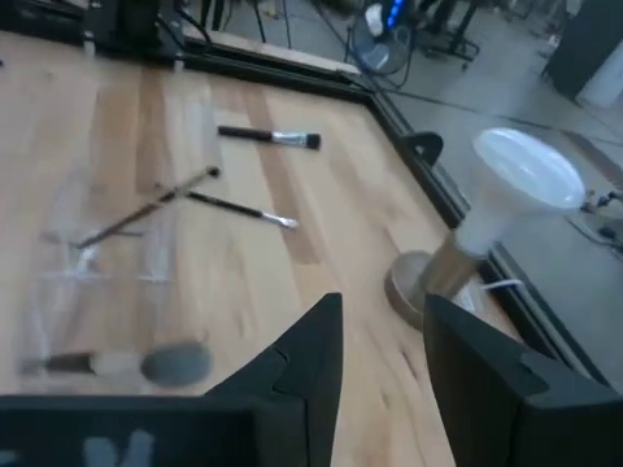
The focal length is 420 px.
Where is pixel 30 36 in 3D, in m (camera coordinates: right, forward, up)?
(-0.341, 0.537, 0.239)

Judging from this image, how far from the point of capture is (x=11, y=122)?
415 mm

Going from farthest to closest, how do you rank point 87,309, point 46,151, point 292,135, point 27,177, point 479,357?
point 292,135 > point 46,151 > point 27,177 > point 87,309 > point 479,357

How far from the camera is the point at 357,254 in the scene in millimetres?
430

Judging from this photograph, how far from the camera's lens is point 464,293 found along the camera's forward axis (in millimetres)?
403

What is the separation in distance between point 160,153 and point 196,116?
0.100 metres

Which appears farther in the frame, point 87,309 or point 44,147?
point 44,147

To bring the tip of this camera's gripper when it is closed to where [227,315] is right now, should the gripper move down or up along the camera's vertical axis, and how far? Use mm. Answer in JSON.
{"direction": "down", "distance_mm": 44}

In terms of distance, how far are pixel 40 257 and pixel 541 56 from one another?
592.2cm

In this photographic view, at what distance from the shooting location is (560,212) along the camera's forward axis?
28.8 cm

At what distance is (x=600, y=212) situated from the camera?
284.4cm

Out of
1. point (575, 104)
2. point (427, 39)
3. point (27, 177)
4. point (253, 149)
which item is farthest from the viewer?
point (575, 104)

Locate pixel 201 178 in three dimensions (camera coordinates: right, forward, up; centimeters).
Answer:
(-11.2, 44.3, 5.7)

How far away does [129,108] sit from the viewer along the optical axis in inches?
19.39

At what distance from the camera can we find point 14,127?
0.411 metres

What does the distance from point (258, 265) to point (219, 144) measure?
18.6 centimetres

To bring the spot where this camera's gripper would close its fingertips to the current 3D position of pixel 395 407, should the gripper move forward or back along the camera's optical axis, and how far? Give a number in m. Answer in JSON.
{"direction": "forward", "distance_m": 0.205}

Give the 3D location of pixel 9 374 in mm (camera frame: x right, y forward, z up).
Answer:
(-174, 255, -82)

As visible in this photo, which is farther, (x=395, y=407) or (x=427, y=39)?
(x=427, y=39)

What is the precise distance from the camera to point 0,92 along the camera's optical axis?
0.442 m

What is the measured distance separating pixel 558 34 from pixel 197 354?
5742 mm

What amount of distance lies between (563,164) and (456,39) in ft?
15.439

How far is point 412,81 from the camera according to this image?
11.793ft

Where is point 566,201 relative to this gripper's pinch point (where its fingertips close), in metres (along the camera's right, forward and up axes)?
(0.162, 0.177, 0.042)

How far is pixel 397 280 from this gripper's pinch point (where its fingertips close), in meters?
0.297

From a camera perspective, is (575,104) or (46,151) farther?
(575,104)

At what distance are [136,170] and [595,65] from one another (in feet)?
18.065
